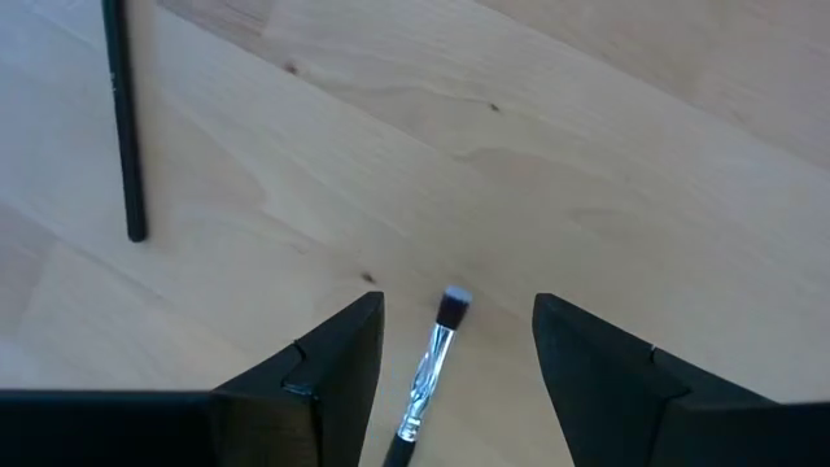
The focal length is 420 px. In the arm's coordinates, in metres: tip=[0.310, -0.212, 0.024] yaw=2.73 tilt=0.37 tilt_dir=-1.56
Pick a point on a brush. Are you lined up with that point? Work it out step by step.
Brush: pixel (457, 299)
Going straight down, the gripper lands at: (464, 294)
Offset right in the picture ≈ -0.003 m
Offset up in the picture ≈ -0.001 m
Picture right, in the arm's axes = (cos(yaw), sin(yaw)) = (cos(2.73), sin(2.73)) = (-0.916, 0.400)
Picture up, in the arm's axes = (-sin(yaw), cos(yaw)) = (-0.400, -0.916)
Move = offset right × picture right + offset up × picture up = -0.003 × (-0.916, 0.400) + (-0.001) × (-0.400, -0.916) = (0.003, 0.000) m
New position = tip + move = (0.310, -0.212) + (0.003, 0.000) = (0.313, -0.212) m
Distance to move = √(0.003² + 0.000²) = 0.003 m
Lined up (within 0.02 m)? 0.003 < 0.02, so yes
